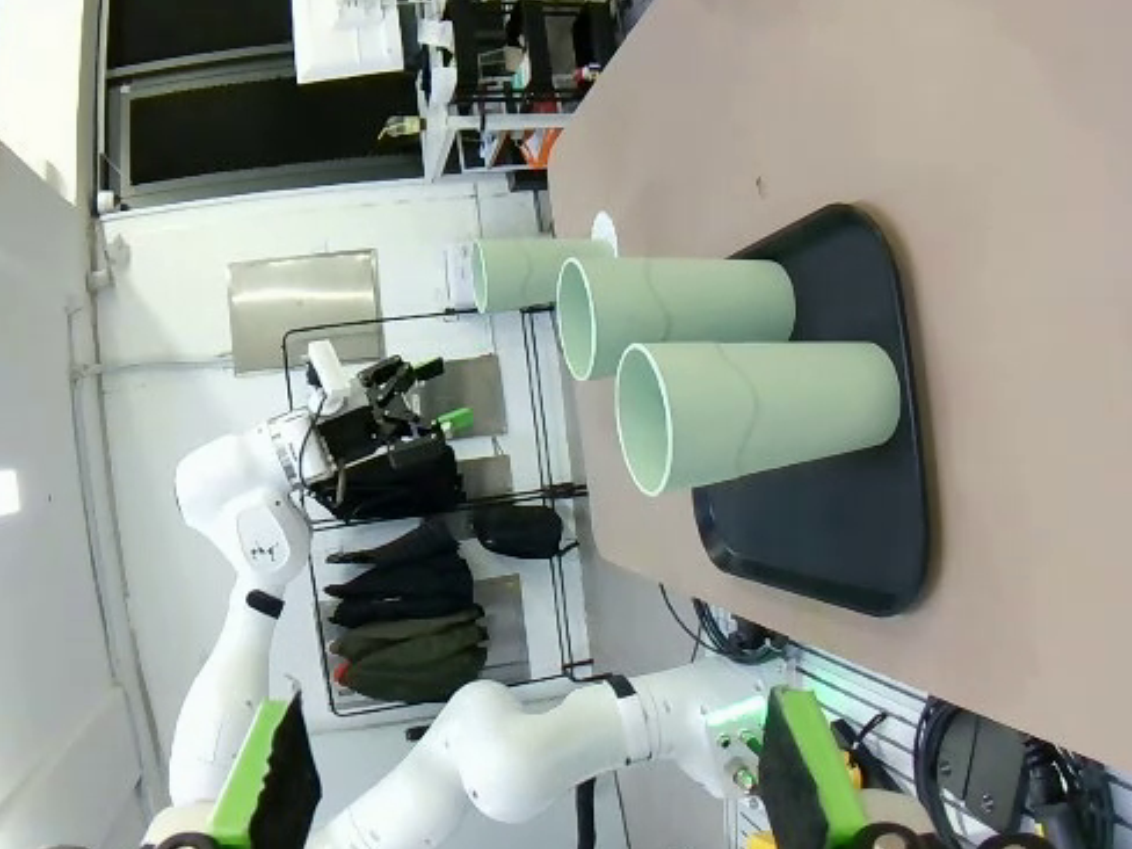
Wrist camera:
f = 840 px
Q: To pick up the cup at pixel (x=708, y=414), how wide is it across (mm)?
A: 72 mm
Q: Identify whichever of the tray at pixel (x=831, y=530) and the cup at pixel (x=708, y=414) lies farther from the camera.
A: the tray
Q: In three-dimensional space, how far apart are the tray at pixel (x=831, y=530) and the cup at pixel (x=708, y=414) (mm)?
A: 200 mm
